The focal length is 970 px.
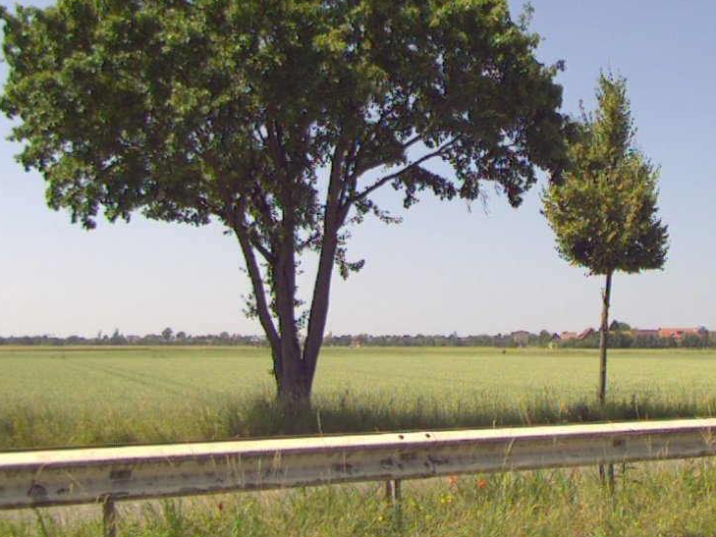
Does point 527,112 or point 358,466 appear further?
point 527,112

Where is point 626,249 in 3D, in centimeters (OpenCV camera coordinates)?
(756, -49, 2694)

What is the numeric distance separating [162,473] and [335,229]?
52.6 ft

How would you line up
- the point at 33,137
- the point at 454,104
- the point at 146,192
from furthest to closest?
the point at 454,104 → the point at 146,192 → the point at 33,137

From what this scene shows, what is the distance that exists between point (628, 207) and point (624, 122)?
3123 millimetres

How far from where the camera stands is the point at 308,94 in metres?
16.5

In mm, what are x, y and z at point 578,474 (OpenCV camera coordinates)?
(1948, 1748, 8367)

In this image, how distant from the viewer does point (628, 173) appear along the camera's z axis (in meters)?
27.2

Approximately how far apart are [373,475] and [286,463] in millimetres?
886

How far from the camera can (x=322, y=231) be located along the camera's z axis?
68.1 feet

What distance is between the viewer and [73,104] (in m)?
17.6

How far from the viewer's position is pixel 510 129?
2234 centimetres

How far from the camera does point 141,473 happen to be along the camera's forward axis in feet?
19.2

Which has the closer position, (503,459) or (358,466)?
(358,466)

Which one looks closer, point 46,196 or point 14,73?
point 14,73

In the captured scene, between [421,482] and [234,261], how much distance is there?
13.5 metres

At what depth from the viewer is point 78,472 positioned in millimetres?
5679

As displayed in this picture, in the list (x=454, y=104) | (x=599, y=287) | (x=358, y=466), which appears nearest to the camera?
(x=358, y=466)

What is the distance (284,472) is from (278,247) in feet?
48.2

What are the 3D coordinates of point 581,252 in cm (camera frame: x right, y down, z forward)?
(650, -44, 2767)

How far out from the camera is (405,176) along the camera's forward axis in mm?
21989

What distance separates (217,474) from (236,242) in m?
14.9

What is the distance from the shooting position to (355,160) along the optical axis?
20.2 m
